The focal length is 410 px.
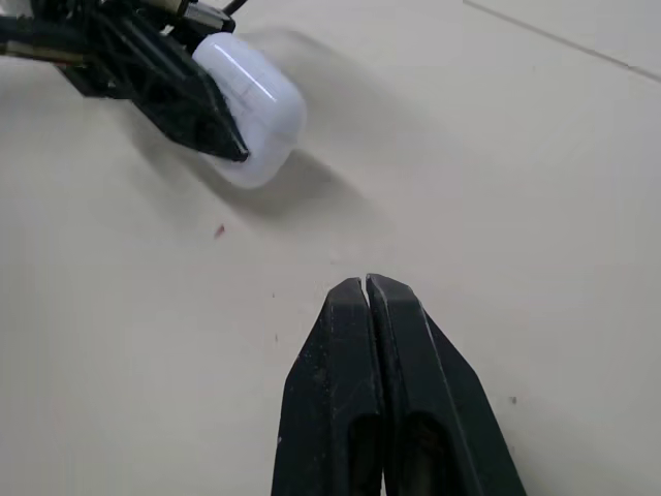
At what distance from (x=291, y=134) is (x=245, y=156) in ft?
0.059

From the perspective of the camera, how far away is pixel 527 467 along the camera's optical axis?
120 millimetres

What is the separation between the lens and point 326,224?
0.593ft

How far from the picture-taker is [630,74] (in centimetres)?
21.5

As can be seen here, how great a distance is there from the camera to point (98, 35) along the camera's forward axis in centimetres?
15.0

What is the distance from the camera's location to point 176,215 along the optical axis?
19.6cm

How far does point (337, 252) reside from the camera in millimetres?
172

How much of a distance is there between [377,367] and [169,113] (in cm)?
12.2

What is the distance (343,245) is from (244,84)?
0.245 feet

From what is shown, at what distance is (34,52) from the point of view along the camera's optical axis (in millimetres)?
148

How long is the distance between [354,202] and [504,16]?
17.9 cm

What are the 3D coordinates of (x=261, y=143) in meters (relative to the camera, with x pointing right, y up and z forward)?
(-0.024, 0.036, 0.138)

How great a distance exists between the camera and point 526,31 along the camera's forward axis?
0.247 m

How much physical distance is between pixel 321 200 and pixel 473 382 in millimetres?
134

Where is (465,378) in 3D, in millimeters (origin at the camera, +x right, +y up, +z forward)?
(22, -21, 65)

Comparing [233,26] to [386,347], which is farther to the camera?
[233,26]

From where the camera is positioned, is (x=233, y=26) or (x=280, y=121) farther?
(x=233, y=26)

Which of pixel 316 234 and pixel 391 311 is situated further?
pixel 316 234

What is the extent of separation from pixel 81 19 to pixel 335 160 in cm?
11.7

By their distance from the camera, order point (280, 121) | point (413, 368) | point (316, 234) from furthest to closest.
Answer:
point (316, 234) → point (280, 121) → point (413, 368)

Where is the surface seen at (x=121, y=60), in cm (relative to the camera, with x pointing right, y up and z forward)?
(-7.8, 7.0, 14.7)

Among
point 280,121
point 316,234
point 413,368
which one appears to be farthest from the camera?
point 316,234

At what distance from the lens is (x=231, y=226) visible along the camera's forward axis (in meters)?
0.188
